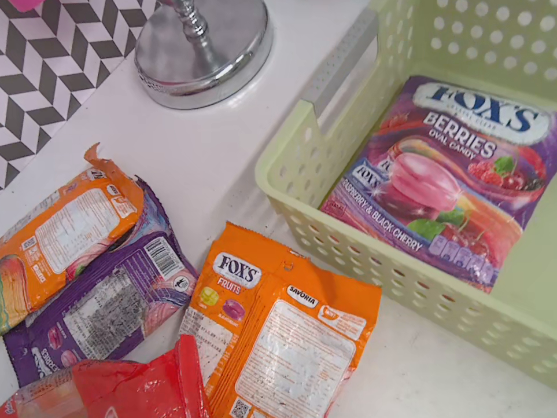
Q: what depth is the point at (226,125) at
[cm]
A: about 38.4 cm
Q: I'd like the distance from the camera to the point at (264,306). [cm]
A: about 25.5 cm
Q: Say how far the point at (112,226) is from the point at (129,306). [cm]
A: about 6.0 cm
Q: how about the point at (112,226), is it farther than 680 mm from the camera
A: no
